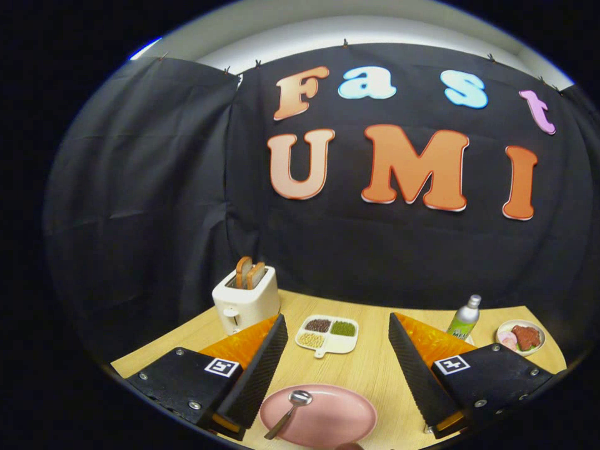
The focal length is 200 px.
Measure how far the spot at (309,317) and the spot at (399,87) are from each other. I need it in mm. They're about 959 millimeters apart.
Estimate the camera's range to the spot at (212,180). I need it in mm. It's about 882 millimeters away.
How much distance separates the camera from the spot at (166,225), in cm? I'd say 76.4 centimeters.
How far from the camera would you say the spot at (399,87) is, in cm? Roughly 51.4 centimeters from the viewpoint.
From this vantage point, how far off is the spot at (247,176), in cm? Estimated at 91.6 centimeters.
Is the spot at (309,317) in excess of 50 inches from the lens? no
